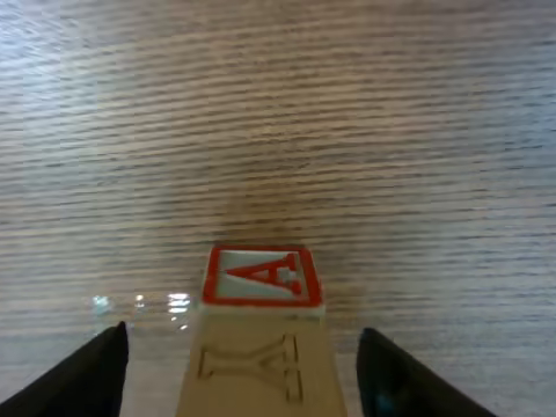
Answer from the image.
[request] At what distance from the camera does the spot at (x=421, y=170) appear?
(1) 10.8 cm (2) 7.1 cm (3) 4.7 cm (4) 16.5 cm
[reply] (1) 10.8 cm
[request] Quick one: depth of the spot at (x=206, y=224)?
(1) 43.8 cm (2) 22.1 cm (3) 11.1 cm
[reply] (3) 11.1 cm
[request] distance camera the spot at (x=227, y=350)
(1) 30.0 cm (2) 7.5 cm (3) 15.0 cm
[reply] (2) 7.5 cm
[request] I need the actual distance from the spot at (x=370, y=68) to the spot at (x=421, y=170), not the on-screen one.
(1) 3.2 cm (2) 1.6 cm
[reply] (1) 3.2 cm
[request] Looking at this photo, would you say the spot at (x=244, y=396) is nearer to the camera than the spot at (x=13, y=390)?
(1) Yes (2) No
[reply] (1) Yes
[request] Now find how far the spot at (x=482, y=380) is from the spot at (x=227, y=350).
(1) 11.1 cm (2) 7.5 cm (3) 16.4 cm
[reply] (1) 11.1 cm
